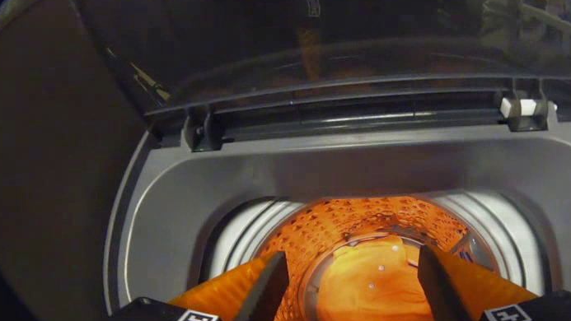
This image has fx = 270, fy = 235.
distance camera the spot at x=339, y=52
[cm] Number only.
19.5
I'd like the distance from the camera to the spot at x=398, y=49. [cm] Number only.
17.7
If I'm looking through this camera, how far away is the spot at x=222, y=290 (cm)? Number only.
11.1
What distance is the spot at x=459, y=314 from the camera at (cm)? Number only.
6.9
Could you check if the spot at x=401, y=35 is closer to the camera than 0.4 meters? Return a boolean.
True
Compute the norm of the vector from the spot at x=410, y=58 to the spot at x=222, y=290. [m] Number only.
0.222
